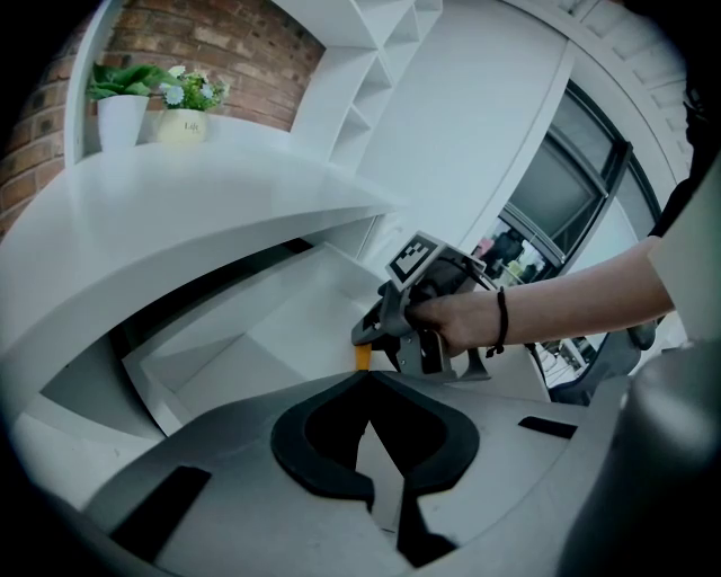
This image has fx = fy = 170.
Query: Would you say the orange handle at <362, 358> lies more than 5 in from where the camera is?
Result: yep
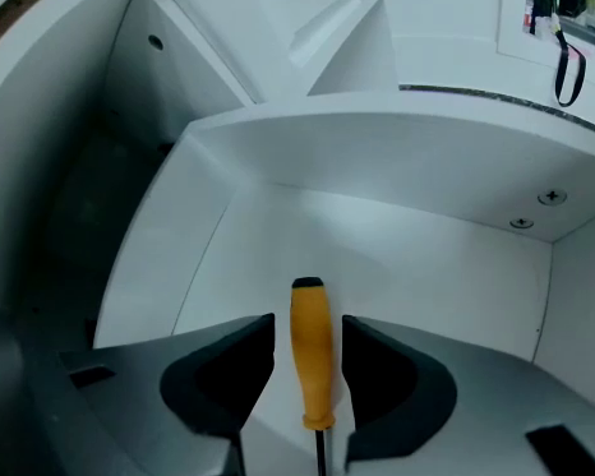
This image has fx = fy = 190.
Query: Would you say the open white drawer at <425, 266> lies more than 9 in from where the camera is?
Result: nope
